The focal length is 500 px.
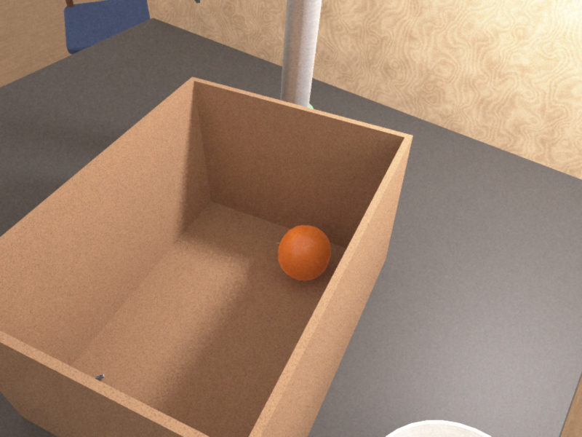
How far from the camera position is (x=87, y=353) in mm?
620

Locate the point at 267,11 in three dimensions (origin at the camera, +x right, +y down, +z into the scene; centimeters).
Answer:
(-5.0, -43.9, 106.6)

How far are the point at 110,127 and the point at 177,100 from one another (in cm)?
38.0

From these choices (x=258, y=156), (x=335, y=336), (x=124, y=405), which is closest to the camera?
(x=124, y=405)

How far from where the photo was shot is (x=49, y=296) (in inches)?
21.07

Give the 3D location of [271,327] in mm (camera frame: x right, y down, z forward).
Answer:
(-25, 140, 649)

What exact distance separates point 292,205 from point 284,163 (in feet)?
0.249

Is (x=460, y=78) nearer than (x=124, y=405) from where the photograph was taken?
No

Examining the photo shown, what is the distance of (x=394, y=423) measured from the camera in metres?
0.566

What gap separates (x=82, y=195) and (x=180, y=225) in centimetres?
22.4

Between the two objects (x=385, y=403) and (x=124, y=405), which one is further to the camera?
(x=385, y=403)

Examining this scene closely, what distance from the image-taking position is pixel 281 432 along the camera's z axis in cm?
40.4

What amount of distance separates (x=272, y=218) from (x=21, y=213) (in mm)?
398

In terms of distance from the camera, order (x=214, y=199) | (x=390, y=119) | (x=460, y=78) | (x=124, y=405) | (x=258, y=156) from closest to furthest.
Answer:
(x=124, y=405) → (x=258, y=156) → (x=214, y=199) → (x=460, y=78) → (x=390, y=119)

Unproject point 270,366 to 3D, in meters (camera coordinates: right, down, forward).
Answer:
(-0.024, 0.180, 0.610)

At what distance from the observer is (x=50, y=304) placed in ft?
1.777

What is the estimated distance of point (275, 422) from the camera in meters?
0.366

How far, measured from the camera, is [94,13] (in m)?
2.058

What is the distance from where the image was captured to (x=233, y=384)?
594 mm

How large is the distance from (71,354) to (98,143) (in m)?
0.448

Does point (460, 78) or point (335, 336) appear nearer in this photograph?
point (335, 336)

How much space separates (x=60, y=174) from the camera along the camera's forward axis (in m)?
0.862

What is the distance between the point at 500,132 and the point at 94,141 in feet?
2.425
